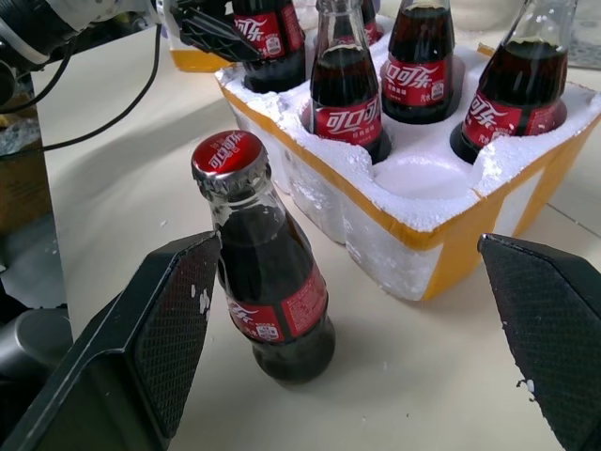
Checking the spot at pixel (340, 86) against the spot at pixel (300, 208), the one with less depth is the spot at pixel (340, 86).
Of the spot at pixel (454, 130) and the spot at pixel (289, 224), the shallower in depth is the spot at pixel (289, 224).
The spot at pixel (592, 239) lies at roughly 289 mm from the camera.
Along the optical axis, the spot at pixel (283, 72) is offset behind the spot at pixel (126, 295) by 244 mm.
